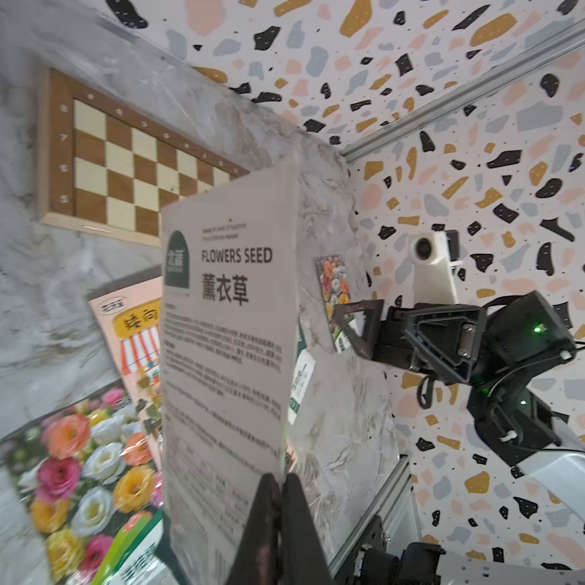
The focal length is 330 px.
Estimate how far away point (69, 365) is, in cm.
28.0
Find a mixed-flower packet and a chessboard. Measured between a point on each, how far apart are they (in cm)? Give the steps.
Mixed-flower packet: pixel (87, 478), depth ≈ 27.6 cm
Chessboard: pixel (116, 165), depth ≈ 30.8 cm
Offset in the image plane ≈ 25.9 cm
Depth offset = 30.8 - 27.6 = 3.2 cm
Total distance = √(offset in the image plane² + depth offset²) = √(25.9² + 3.2²) = 26.1 cm
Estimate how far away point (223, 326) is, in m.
0.10
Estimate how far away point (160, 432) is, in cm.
33.1
